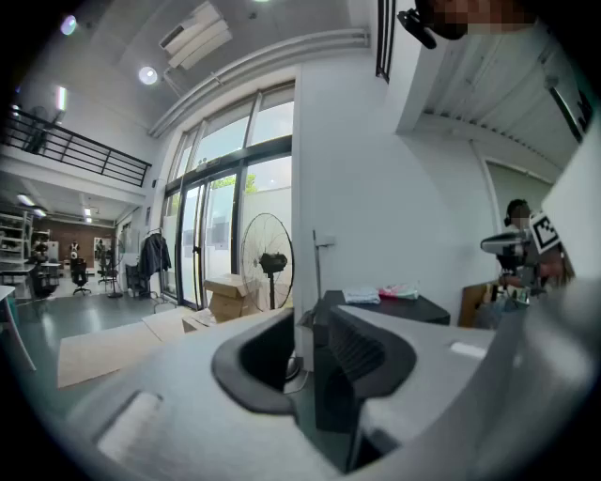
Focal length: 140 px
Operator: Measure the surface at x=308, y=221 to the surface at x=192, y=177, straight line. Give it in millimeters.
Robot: 2660 mm
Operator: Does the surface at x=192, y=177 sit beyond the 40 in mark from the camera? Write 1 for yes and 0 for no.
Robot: 1
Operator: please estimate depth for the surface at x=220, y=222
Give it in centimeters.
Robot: 203.0 cm
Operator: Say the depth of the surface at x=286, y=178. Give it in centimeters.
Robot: 180.7 cm
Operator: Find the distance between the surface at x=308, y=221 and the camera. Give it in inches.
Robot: 52.9 in
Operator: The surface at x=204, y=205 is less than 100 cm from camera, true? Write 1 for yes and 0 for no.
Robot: 0
